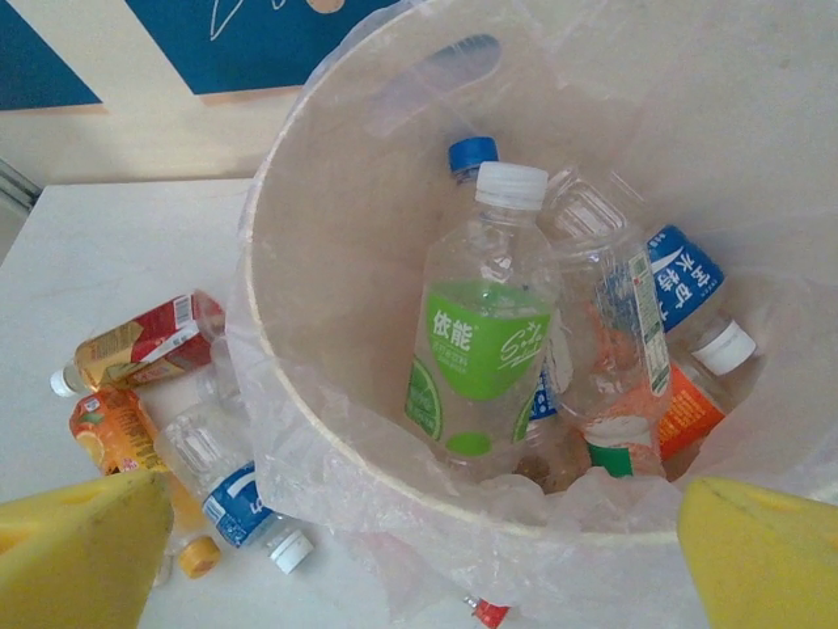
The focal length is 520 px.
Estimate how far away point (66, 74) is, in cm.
55.4
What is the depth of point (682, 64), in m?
0.259
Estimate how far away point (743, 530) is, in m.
0.077
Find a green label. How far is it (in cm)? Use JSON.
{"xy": [481, 353], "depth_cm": 23.6}
